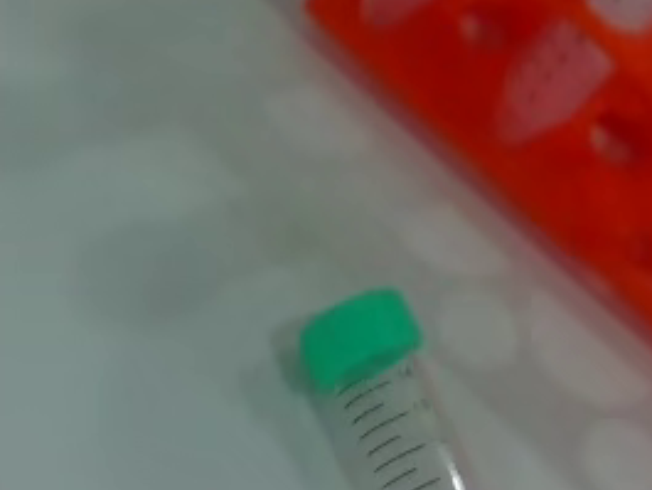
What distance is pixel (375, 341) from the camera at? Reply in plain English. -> I'd say 261 millimeters.
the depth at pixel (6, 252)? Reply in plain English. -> Looks like 260 millimeters.
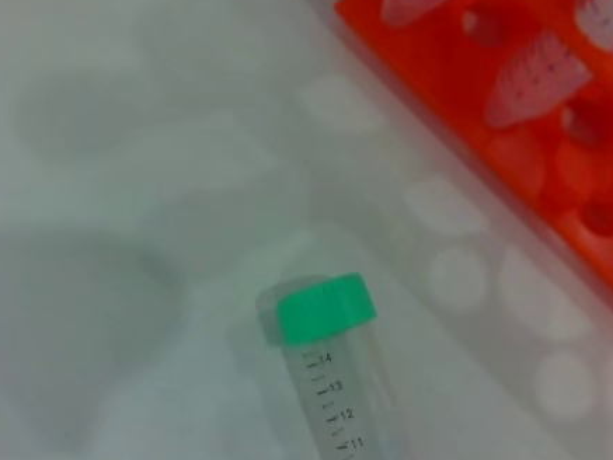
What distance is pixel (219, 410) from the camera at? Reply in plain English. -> I'd say 181 millimeters.
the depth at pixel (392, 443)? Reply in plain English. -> Looks like 190 millimeters.
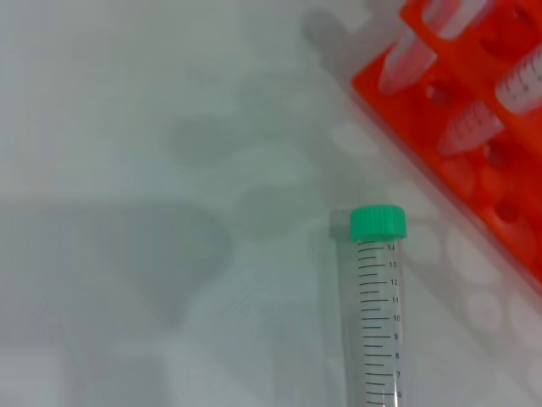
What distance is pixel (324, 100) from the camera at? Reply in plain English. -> I'd say 218 millimeters.
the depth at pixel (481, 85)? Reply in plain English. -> Looks like 174 millimeters.
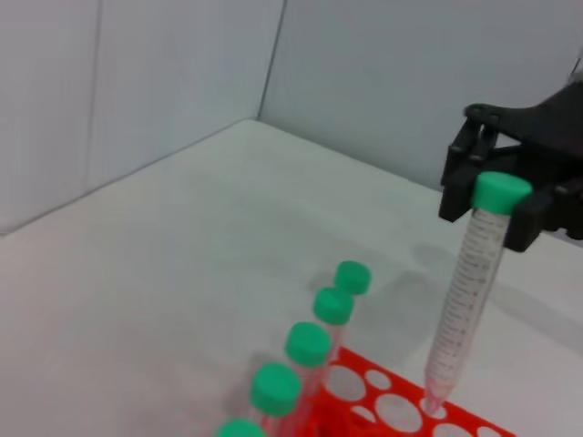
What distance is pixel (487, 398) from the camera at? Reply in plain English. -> I'd say 440 millimeters.
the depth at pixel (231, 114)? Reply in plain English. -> Looks like 761 millimeters.
